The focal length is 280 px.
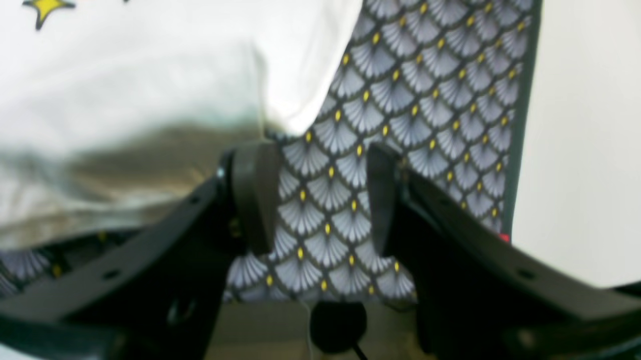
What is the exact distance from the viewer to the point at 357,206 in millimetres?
202

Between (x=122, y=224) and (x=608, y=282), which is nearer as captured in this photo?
(x=122, y=224)

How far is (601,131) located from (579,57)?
0.256ft

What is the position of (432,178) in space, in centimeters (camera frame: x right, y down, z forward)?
(8.7, -0.2, 21.5)

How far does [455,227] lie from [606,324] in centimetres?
3.2

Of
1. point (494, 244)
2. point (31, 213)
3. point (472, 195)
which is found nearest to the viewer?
point (494, 244)

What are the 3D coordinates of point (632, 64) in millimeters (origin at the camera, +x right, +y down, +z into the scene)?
(330, -123, 283)

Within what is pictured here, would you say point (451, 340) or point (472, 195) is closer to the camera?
point (451, 340)

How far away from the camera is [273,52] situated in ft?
0.576

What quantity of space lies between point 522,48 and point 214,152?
266mm

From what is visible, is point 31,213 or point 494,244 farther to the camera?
point 31,213

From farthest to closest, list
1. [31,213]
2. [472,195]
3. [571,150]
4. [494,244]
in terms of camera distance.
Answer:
[571,150], [472,195], [31,213], [494,244]

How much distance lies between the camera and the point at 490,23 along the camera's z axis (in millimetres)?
223

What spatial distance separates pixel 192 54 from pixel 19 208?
0.399ft

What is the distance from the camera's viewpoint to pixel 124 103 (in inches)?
6.03

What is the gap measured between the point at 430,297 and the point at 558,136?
0.269 meters

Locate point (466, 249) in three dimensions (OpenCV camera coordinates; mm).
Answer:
(34, 16, 63)

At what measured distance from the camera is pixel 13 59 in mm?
137

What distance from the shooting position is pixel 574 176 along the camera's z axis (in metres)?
0.263

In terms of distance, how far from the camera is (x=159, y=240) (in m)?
0.067

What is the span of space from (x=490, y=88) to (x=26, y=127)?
31.0 centimetres

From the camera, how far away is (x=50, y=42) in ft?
0.463

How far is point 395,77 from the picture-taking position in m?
0.201
